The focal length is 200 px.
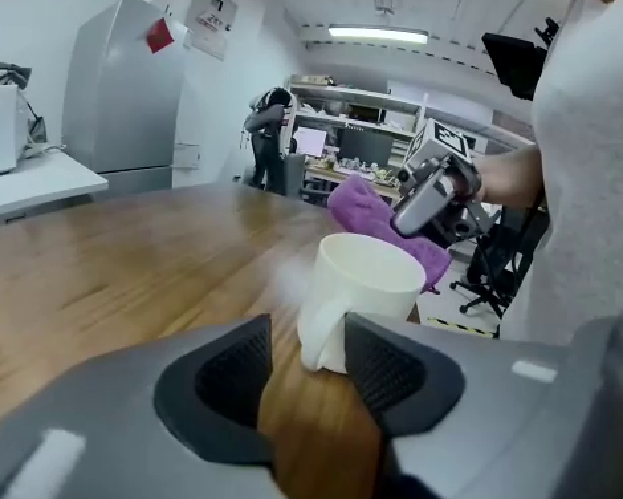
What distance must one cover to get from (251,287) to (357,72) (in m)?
4.165

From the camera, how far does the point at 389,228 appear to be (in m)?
0.188

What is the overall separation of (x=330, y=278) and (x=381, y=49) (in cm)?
423.4

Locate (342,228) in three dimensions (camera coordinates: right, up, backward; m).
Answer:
(0.076, 0.049, -0.483)

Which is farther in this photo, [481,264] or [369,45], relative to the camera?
[369,45]

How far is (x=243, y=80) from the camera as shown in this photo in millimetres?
1622

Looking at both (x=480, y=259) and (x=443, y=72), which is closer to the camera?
(x=480, y=259)

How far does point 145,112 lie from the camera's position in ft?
2.290

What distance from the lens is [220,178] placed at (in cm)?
201.1

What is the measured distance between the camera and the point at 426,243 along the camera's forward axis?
0.186 m

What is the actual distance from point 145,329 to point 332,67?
4290 millimetres

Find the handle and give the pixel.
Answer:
[320, 321]

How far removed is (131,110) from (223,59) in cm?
125.5

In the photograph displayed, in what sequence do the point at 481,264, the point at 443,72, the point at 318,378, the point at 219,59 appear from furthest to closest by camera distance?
the point at 443,72 > the point at 481,264 > the point at 219,59 > the point at 318,378

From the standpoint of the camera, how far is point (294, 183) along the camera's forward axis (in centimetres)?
126.2

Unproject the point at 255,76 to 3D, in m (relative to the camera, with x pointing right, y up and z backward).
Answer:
(-0.657, 2.013, -1.749)

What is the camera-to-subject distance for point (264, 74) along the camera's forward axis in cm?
195.4

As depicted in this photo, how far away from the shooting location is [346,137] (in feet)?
7.447
